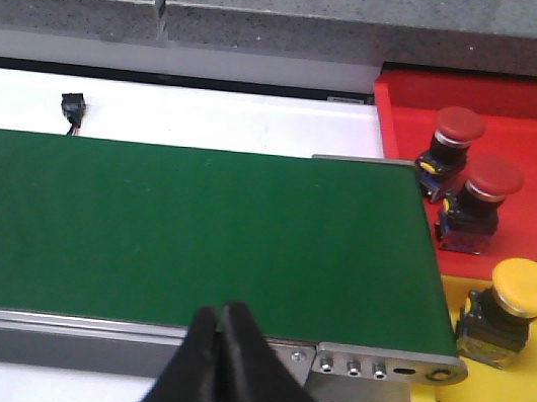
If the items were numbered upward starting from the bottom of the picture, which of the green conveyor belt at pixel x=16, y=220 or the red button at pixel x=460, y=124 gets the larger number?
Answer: The red button
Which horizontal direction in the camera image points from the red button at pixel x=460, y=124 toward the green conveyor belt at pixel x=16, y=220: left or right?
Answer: Left
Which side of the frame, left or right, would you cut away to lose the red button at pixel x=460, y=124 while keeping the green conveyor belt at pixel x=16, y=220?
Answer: Right
